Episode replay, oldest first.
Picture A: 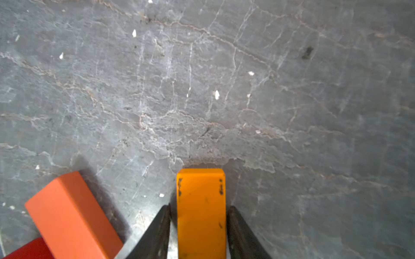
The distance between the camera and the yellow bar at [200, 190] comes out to 8.2 centimetres.
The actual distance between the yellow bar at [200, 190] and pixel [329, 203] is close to 8.5 centimetres.
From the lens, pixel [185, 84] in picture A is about 10.2 centimetres away.
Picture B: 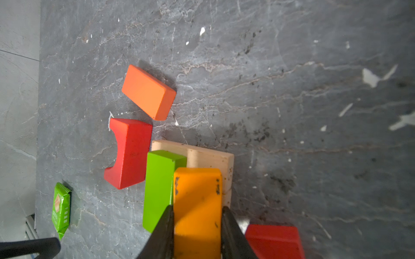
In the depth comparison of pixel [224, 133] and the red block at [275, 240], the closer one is the red block at [275, 240].
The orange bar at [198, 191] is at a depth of 8.4 centimetres.
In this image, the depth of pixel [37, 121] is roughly 42.8 centimetres.
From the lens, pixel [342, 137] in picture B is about 7.9 centimetres away.
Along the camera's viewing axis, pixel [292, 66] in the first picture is 9.7 centimetres out.
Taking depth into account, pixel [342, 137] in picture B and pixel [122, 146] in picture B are 15.8 centimetres apart.
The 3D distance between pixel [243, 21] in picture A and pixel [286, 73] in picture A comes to 4.5 centimetres.
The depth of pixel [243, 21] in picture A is 10.0 centimetres.
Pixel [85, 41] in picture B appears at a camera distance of 23.5 centimetres.
